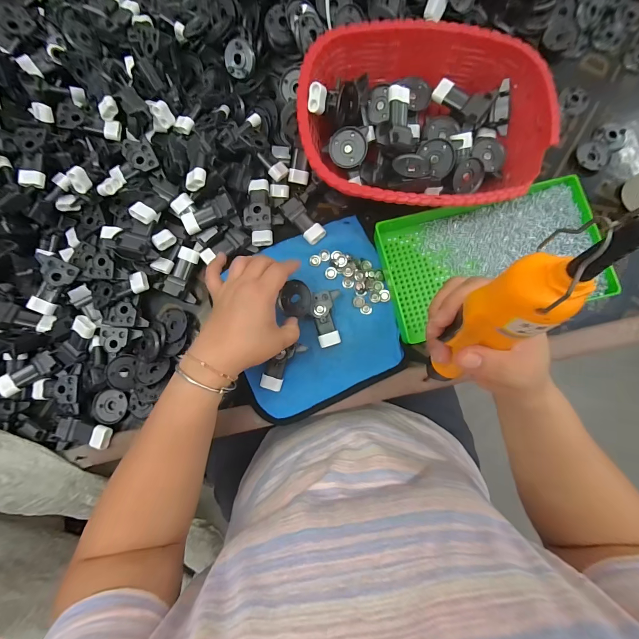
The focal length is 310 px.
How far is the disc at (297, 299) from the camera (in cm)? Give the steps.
Endpoints: (294, 279), (295, 317)
Actual size ≈ 4.3 cm
Size in pixels = sqrt((295 - 294)^2 + (317 - 279)^2) = 38 px
Depth = focal length * actual size / size in pixels = 310 * 4.3 / 38 = 35.1 cm
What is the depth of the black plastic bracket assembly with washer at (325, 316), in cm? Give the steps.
Endpoints: (325, 291), (327, 348)
Actual size ≈ 6.9 cm
Size in pixels = sqrt((327 - 325)^2 + (348 - 291)^2) = 57 px
Depth = focal length * actual size / size in pixels = 310 * 6.9 / 57 = 37.5 cm
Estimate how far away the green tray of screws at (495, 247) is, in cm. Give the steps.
Endpoints: (388, 289), (599, 230)
Actual size ≈ 25.7 cm
Size in pixels = sqrt((599 - 388)^2 + (289 - 230)^2) = 219 px
Depth = focal length * actual size / size in pixels = 310 * 25.7 / 219 = 36.4 cm
